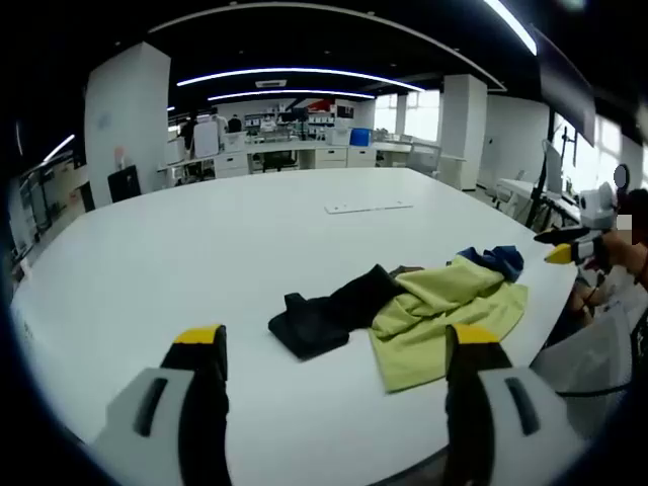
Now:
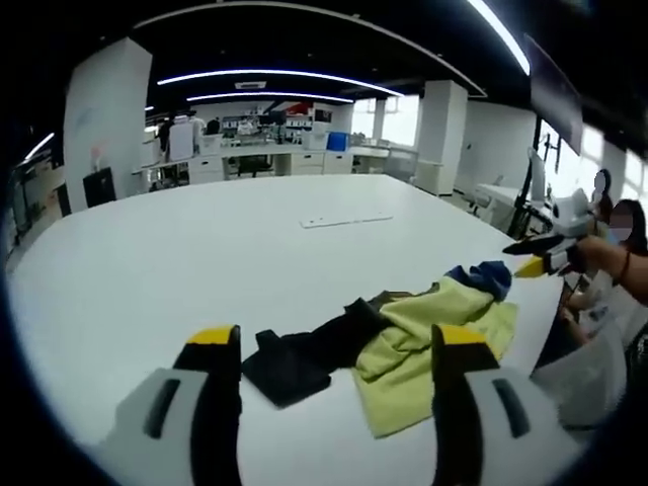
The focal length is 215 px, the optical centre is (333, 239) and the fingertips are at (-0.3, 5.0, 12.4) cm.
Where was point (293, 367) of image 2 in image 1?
[315, 326]
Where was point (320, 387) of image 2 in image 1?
[339, 343]
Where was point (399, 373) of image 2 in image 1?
[412, 335]
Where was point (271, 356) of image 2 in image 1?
[296, 316]
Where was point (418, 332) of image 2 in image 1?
[430, 300]
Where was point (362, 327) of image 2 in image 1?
[379, 292]
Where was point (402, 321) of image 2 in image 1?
[415, 289]
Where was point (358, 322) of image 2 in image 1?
[375, 286]
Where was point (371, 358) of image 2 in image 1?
[386, 320]
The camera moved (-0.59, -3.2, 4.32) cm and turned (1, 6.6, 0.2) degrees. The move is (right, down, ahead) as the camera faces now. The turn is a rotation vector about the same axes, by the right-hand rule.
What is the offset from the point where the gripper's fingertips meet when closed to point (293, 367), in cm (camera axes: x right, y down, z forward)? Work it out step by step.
Match in image 1: (315, 326)
Lens distortion: too large to triangulate
Depth ≈ 21.4 cm
Right of the camera ≈ -4.7 cm
Down from the camera ≈ 14.8 cm
Offset = (right, down, depth) − fingertips = (-4.7, 14.8, 21.4) − (-0.3, 5.0, 12.4) = (-4.4, 9.8, 9.0) cm
Is that point where the fingertips would close? no
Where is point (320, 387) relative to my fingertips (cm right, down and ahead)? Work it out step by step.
Match in image 1: (339, 343)
Lens distortion: too large to triangulate
Depth ≈ 20.4 cm
Right of the camera ≈ -1.5 cm
Down from the camera ≈ 17.1 cm
Offset = (right, down, depth) − fingertips = (-1.5, 17.1, 20.4) − (-0.3, 5.0, 12.4) = (-1.2, 12.1, 8.0) cm
Is that point where the fingertips would close? no
